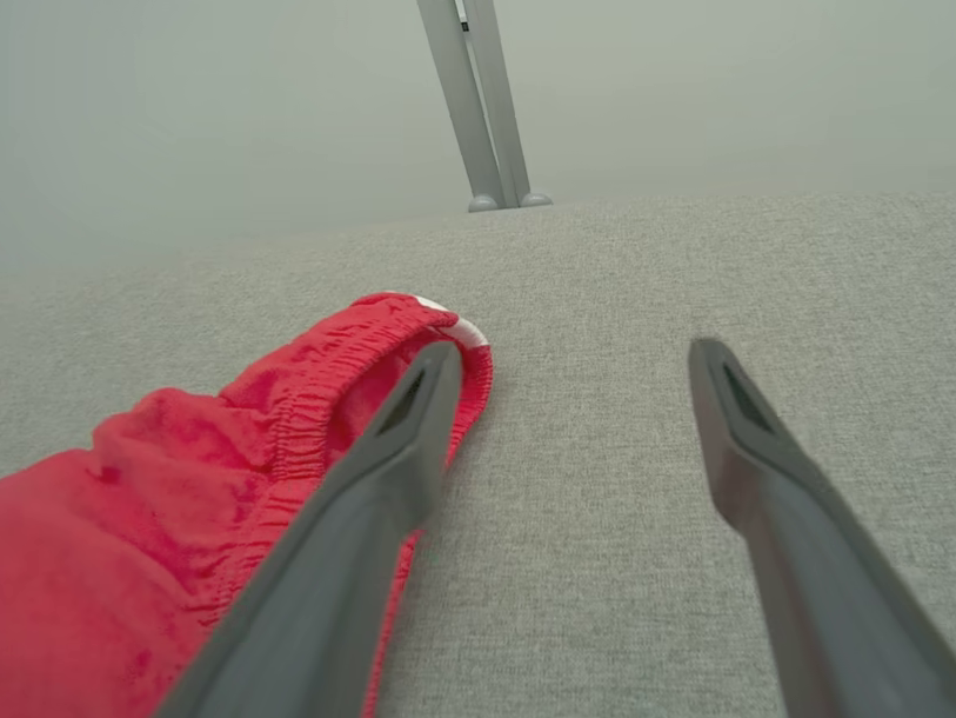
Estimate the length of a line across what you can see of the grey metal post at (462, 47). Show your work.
Physical size ≈ 7.8 cm
Opposite edges: (431, 56), (500, 38)
Size in the image = √((500 − 431)² + (56 − 38)²) = 71 px
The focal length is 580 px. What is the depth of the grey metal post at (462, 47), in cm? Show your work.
Depth = focal length × physical size / size in the image = 580 × 7.8 / 71 = 63.7 cm
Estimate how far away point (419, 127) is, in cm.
67.9
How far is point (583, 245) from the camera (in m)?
0.351
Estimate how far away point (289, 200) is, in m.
0.755
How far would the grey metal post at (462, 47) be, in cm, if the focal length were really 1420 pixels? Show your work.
Depth = focal length × physical size / size in the image = 1420 × 7.8 / 71 = 156.0 cm
